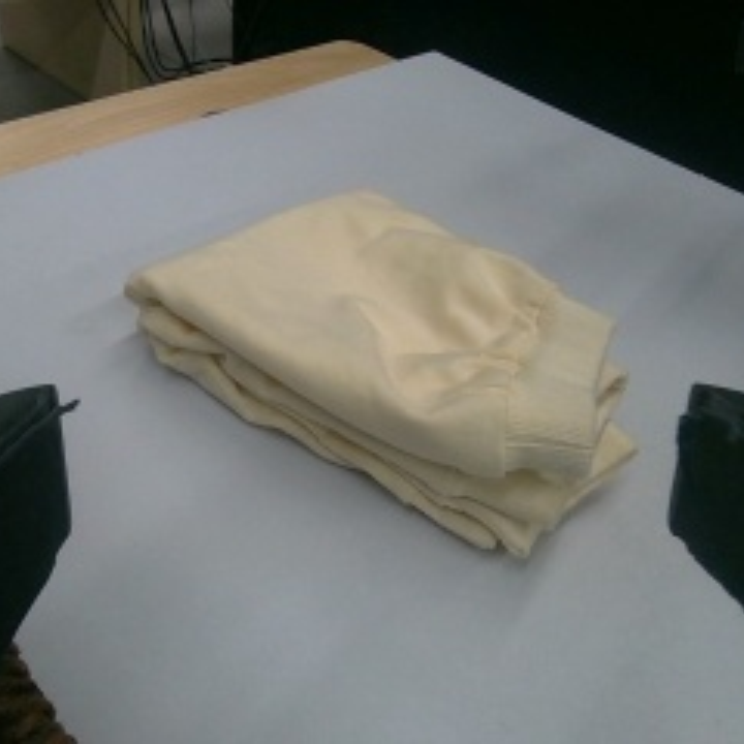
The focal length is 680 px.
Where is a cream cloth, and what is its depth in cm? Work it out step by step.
Location: (382, 339)
Edge pixels: (207, 245), (616, 467)
Apparent size = sqrt((616 - 207)**2 + (467 - 245)**2) = 465 px
Real size ~ 19.7 cm
Depth = focal length * real size / apparent size = 680 * 19.7 / 465 = 28.8 cm
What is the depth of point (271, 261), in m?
0.310
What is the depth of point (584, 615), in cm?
24.5
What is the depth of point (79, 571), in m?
0.229
